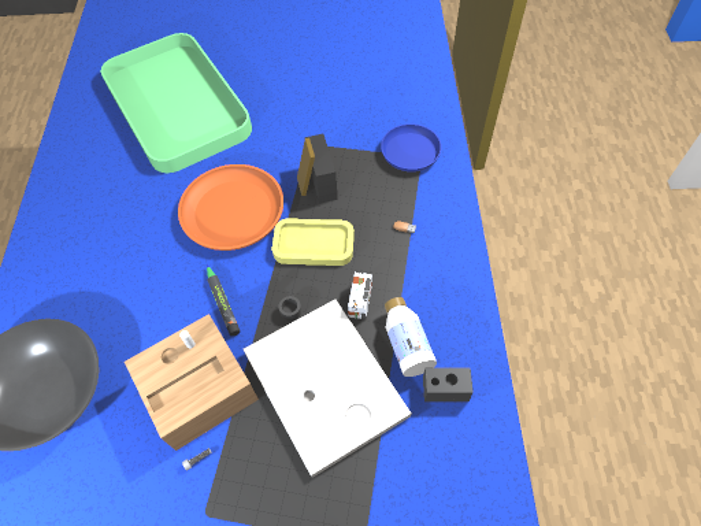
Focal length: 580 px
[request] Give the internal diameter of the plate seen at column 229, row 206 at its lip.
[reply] ~16 centimetres
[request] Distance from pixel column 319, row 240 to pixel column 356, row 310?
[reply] ~15 centimetres
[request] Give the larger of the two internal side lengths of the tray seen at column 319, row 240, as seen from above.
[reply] ~11 centimetres
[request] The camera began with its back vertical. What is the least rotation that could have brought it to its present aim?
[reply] ~59 degrees
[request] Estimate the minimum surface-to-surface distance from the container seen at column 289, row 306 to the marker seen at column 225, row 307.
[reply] ~6 centimetres
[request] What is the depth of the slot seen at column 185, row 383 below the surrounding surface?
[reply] ~1 centimetre
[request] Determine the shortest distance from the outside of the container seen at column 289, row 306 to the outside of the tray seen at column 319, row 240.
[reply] ~7 centimetres
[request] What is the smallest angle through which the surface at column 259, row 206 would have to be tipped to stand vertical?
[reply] ~90 degrees
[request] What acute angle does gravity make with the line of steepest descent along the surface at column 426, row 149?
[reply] ~89 degrees
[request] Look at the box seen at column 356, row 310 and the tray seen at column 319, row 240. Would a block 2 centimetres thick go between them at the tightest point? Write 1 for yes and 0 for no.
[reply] 1
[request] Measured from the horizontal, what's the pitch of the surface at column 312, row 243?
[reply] ~0 degrees
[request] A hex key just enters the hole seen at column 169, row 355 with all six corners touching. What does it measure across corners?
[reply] ~2 centimetres
